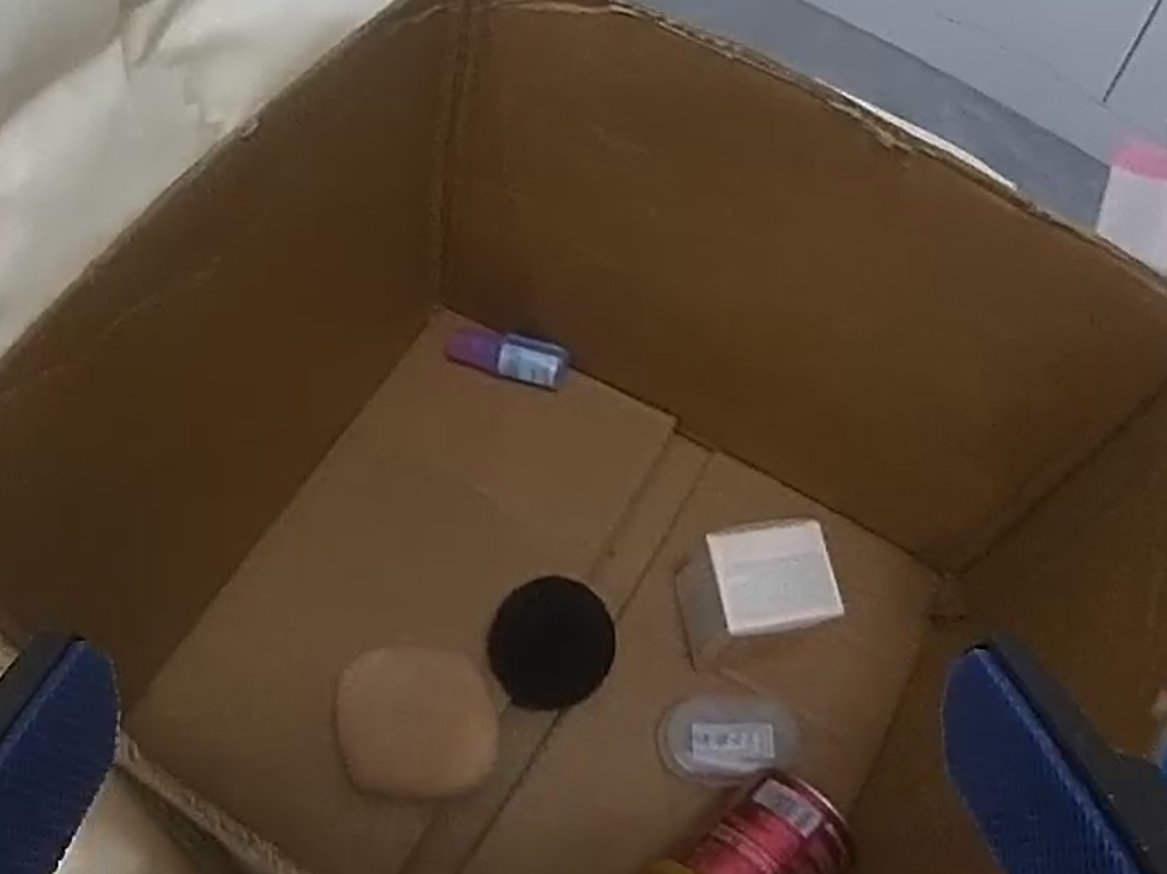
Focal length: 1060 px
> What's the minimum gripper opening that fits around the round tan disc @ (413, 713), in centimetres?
Roughly 6.3 cm
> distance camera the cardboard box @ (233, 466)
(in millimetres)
Roughly 395 mm
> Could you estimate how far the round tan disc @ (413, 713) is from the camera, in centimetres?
Roughly 39.3 cm
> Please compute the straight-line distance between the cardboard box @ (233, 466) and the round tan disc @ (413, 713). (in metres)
Roughly 0.119 m
